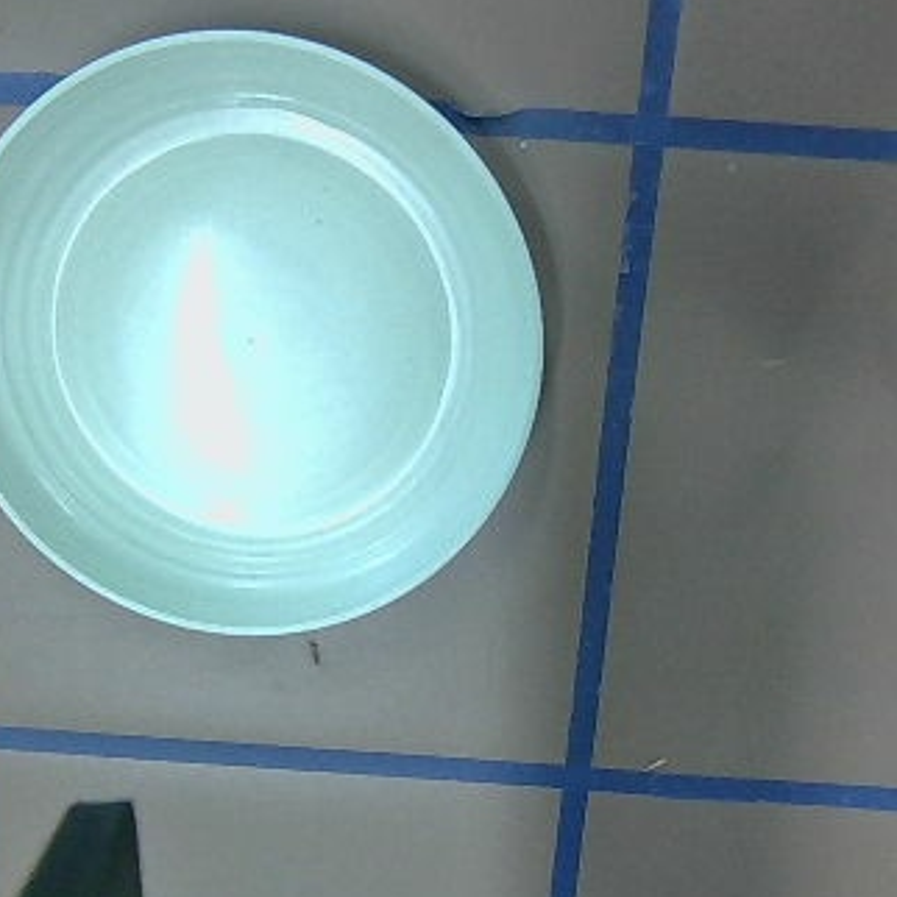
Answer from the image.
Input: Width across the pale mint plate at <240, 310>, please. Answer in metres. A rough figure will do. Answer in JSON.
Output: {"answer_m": 0.20}
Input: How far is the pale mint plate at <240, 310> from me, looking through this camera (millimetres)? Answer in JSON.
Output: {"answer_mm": 440}
